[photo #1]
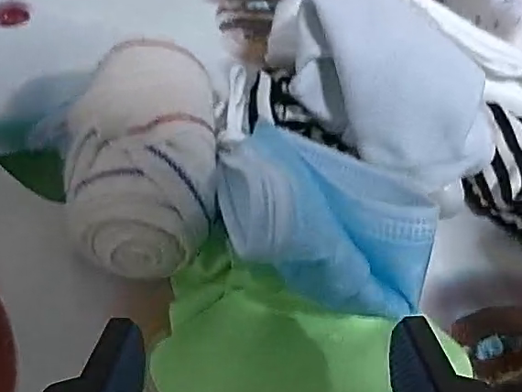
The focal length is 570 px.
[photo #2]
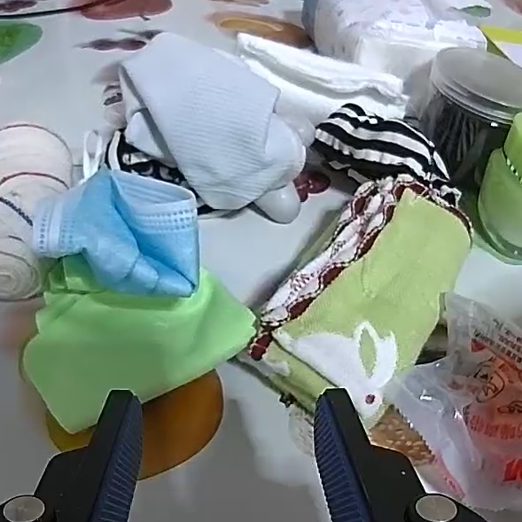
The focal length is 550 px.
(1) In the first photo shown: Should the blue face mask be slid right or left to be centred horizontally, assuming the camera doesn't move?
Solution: left
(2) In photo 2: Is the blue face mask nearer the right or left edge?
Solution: left
